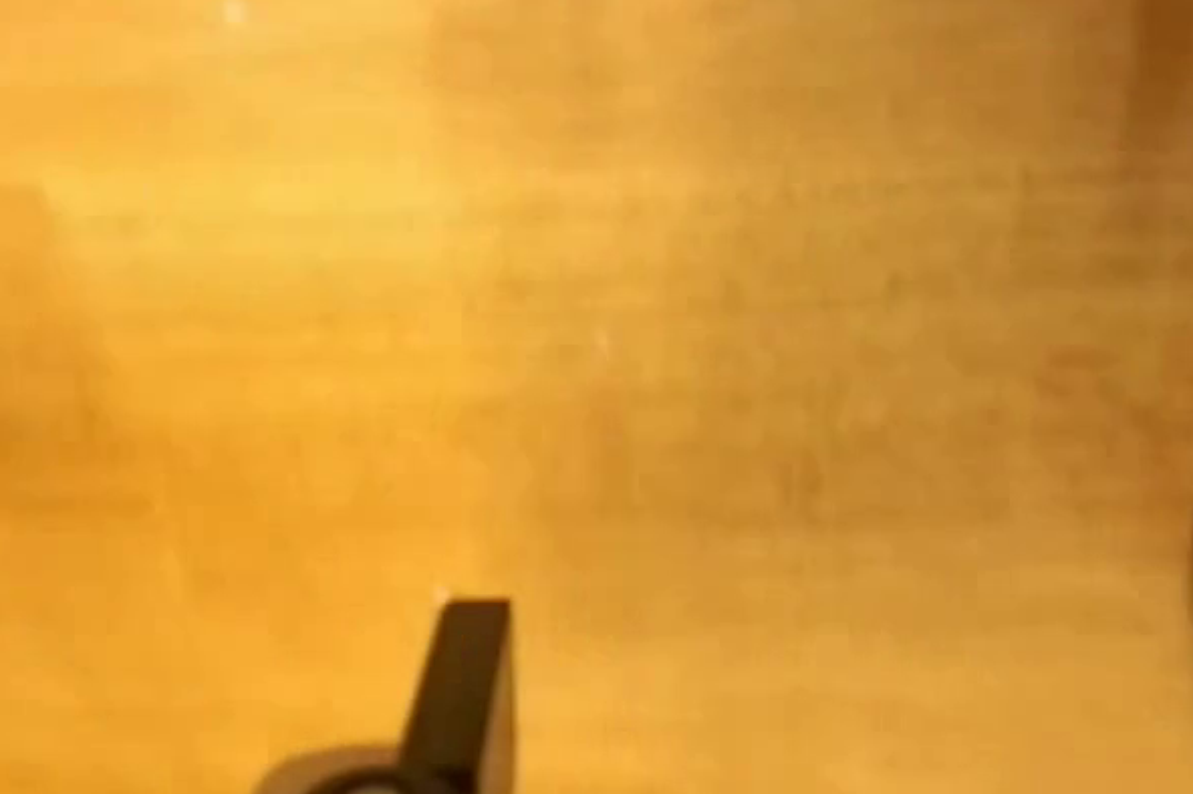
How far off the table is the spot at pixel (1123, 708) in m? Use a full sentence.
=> Relative to the table, the height of the spot at pixel (1123, 708) is 0.000 meters.
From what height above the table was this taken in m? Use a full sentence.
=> The lens's height over the table is 0.265 meters.
